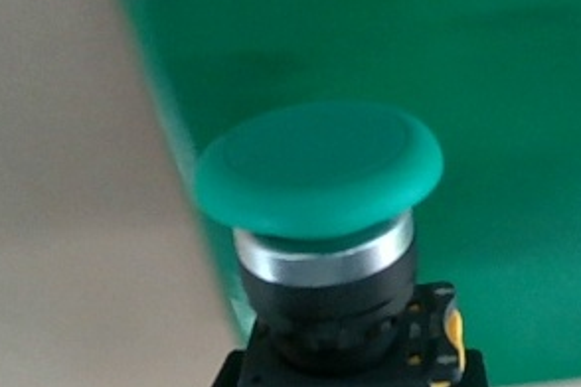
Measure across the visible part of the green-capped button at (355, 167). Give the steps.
Actual span ≈ 4.0 cm
Endpoints: (195, 180), (442, 161)
Span in pixels = √((442 − 195)² + (180 − 161)²) = 248 px
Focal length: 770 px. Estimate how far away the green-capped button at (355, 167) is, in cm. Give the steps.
Distance from the camera = focal length × actual span / span in pixels = 770 × 4.0 / 248 = 12.4 cm
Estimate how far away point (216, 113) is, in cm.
19.4
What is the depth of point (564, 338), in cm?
23.1
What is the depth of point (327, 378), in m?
0.125
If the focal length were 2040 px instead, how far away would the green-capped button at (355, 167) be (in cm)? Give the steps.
Distance from the camera = focal length × actual span / span in pixels = 2040 × 4.0 / 248 = 32.9 cm
